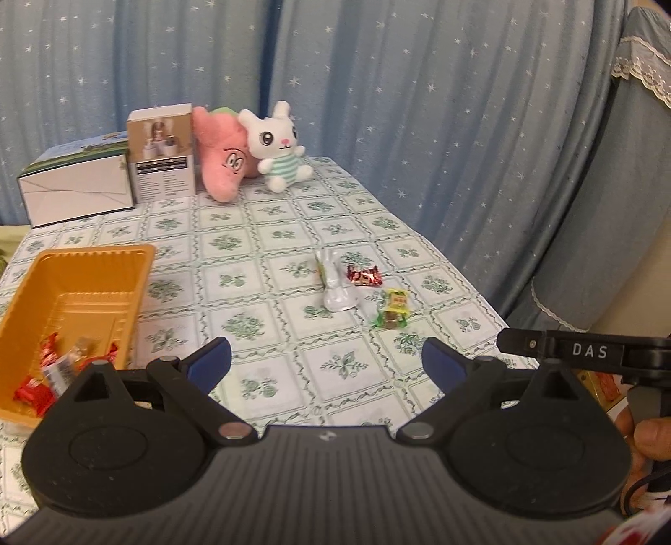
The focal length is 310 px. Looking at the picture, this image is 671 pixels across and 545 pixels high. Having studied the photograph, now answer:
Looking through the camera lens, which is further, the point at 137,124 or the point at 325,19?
the point at 325,19

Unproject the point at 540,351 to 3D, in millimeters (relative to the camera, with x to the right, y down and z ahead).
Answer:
(137, 55, 162)

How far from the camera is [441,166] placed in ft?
3.210

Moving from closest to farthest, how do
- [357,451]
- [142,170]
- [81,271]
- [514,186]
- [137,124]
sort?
[357,451] → [81,271] → [137,124] → [142,170] → [514,186]

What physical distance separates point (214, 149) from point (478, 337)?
595 mm

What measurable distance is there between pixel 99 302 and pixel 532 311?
4.667 ft

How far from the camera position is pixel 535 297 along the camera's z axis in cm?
111.3

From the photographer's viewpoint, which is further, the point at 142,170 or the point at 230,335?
the point at 142,170

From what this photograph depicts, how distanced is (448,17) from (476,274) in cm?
102.3

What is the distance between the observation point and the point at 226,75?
644mm

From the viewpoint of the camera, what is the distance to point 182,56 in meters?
0.644

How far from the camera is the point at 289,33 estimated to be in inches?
24.17

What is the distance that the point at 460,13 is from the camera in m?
0.612

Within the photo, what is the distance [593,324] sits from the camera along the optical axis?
901 millimetres

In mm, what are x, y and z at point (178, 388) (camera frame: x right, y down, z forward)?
(-41, 34, 75)

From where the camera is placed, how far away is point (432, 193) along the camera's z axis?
1040mm

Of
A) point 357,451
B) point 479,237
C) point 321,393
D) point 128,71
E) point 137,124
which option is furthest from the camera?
point 479,237

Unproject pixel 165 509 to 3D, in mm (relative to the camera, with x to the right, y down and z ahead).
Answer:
(-27, 41, 35)

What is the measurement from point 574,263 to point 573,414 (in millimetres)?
1213

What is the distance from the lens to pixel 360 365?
0.354m

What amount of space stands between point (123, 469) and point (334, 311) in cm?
37.6

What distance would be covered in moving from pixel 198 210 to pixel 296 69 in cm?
44.3
